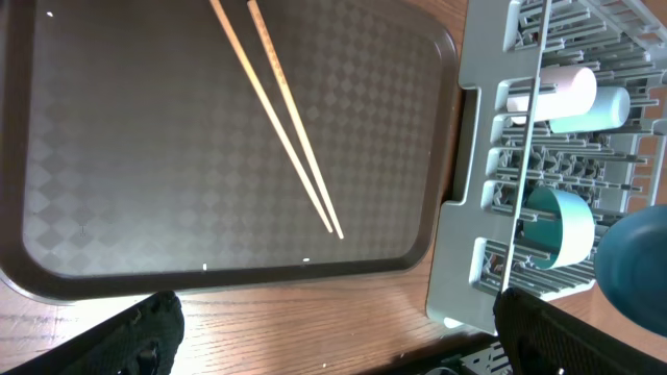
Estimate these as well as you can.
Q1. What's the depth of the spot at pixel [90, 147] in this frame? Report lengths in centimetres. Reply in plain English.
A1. I'd say 24.0 cm.

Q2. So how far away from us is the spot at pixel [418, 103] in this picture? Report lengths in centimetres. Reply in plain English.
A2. It's roughly 40.6 cm from the lens.

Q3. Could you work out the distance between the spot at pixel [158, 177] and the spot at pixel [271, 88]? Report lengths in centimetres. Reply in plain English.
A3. The distance is about 12.3 cm.

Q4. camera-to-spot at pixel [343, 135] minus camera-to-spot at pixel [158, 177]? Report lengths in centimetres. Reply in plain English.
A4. 8.9 cm more distance.

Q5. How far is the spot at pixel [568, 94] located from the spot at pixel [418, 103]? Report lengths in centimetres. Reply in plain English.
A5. My estimate is 17.9 cm.

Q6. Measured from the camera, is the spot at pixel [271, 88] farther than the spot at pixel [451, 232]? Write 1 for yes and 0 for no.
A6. 0

